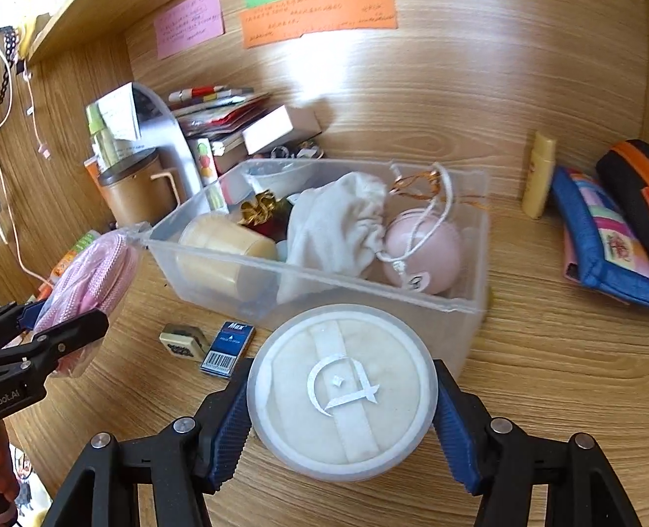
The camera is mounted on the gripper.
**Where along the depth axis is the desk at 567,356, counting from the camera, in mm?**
Approximately 162 millimetres.

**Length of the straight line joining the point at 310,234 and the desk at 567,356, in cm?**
Close to 20.8 centimetres.

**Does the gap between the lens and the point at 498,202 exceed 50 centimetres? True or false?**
false

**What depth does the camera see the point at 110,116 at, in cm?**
I'd estimate 29.7 centimetres.

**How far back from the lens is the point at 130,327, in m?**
0.251 metres or so.

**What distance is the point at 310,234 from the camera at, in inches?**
The camera is 7.8 inches from the point at 310,234.

